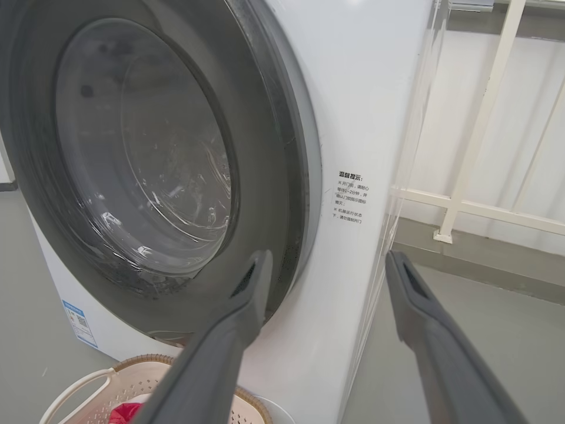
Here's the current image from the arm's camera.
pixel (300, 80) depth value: 257 millimeters.
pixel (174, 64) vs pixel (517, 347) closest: Pixel (174, 64).
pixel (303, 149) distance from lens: 246 millimeters.
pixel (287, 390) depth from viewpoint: 416 millimeters.
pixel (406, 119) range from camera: 236 millimeters.
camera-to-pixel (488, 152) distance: 1050 millimeters.
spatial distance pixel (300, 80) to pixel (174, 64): 183 millimeters.
